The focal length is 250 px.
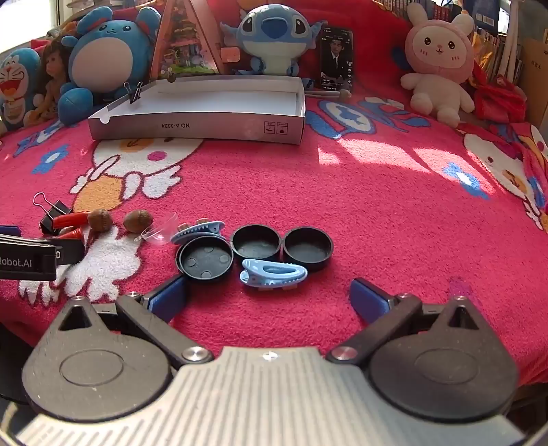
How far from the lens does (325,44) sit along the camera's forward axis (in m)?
0.458

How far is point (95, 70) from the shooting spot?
1.214 feet

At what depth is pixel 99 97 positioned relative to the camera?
0.431 m

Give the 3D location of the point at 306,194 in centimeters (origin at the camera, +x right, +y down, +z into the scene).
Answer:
(3.1, -2.1, 22.1)

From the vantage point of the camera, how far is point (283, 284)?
0.145 meters

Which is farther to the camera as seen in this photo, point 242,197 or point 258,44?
point 258,44

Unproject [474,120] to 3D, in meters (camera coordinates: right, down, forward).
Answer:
(0.455, -0.219, 0.404)

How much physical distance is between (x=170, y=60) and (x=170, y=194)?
40.0 cm

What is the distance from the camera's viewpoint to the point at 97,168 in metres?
0.243

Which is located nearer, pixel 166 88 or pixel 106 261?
pixel 106 261

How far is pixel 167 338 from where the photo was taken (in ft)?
0.207

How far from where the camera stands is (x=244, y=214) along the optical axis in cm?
20.1

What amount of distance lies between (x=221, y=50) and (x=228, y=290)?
0.489 meters

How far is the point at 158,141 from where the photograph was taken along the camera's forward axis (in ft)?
0.941

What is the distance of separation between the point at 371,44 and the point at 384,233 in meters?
0.510

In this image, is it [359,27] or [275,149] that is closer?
[275,149]

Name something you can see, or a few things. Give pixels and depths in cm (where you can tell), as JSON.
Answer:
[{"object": "white cardboard box", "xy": [206, 126], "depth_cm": 27.8}, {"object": "clear plastic cup", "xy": [159, 231]}, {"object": "triangular toy house", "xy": [186, 41], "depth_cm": 41.0}, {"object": "small binder clip", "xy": [135, 91], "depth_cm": 37.1}, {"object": "photo card", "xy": [336, 59], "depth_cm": 47.1}]

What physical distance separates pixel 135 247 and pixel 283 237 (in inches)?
4.29
